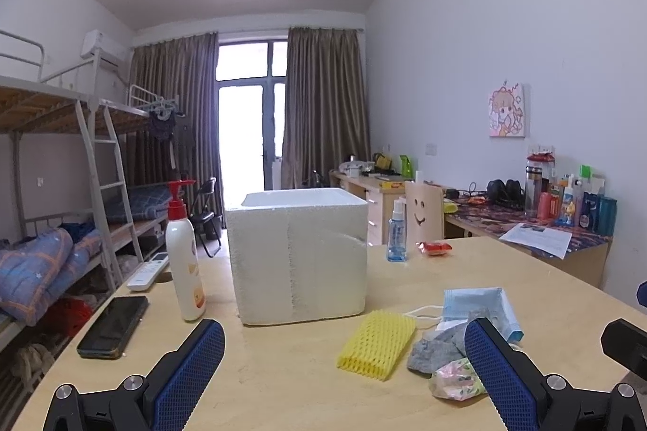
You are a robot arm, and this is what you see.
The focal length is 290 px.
<question>Drag the white remote horizontally toward the nearest side edge of the frame. Which of its sides is at the back, left or right?
A) right B) left</question>
<answer>A)</answer>
<question>If the crumpled floral plastic pack and the white remote swapped places, would the crumpled floral plastic pack end up farther left in the picture?
A) no B) yes</question>
<answer>B)</answer>
<question>Suppose a sound pulse were emitted from the camera. Which would it hit later, the blue spray bottle at column 396, row 232 or the crumpled floral plastic pack?
A) the crumpled floral plastic pack B) the blue spray bottle</question>
<answer>B)</answer>
<question>If this were one lens of a stereo pair, which would show the larger disparity between left and right images: the white remote or the black phone?
A) the white remote B) the black phone</question>
<answer>B)</answer>
<question>Would a line sliding down from the top of the photo reach the blue spray bottle at column 396, row 232 before the black phone?
A) yes B) no</question>
<answer>A)</answer>
<question>Suppose the black phone was accidentally set down in the blue spray bottle at column 396, row 232's spot. To return it, should it go left or right in this view?
A) right B) left</question>
<answer>B)</answer>
